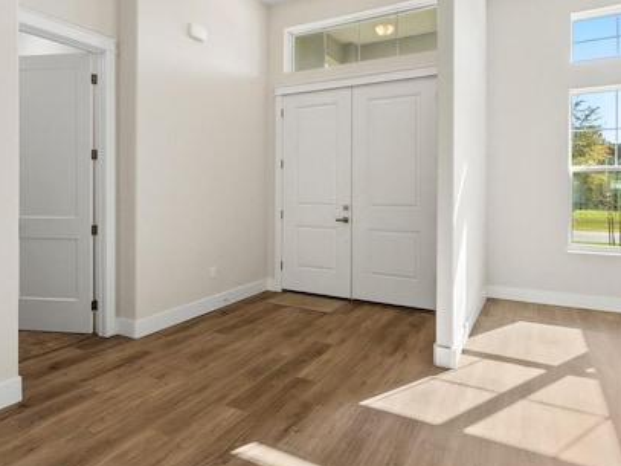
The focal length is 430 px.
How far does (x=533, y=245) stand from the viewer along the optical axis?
16.3 feet

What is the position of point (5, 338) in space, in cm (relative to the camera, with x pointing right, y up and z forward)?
(-178, -61, 247)

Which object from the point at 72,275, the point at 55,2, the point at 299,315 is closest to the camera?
the point at 55,2

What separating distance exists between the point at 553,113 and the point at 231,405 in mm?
4400

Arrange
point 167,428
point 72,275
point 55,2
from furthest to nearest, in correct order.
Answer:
point 72,275
point 55,2
point 167,428

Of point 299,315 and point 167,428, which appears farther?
point 299,315

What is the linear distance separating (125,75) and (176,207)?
1.23m

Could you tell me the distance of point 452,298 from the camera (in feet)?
10.2

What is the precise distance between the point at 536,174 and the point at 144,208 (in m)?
4.13

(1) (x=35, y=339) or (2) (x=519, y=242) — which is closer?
(1) (x=35, y=339)

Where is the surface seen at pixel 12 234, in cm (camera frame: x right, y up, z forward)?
(-176, 0, 247)

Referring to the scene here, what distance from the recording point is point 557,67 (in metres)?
4.68

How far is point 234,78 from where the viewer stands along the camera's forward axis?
4617 millimetres

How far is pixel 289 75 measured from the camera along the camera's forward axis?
509 cm

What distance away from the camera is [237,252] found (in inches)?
190

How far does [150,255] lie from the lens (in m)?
3.73

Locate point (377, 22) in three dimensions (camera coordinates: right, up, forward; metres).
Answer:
(0.73, 2.33, 4.65)

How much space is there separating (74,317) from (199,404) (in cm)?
179

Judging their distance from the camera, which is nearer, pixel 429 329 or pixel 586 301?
pixel 429 329

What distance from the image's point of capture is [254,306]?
4676mm

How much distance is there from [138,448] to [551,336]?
3.37 metres

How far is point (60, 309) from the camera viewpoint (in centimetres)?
370

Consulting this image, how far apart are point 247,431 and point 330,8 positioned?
14.5 feet
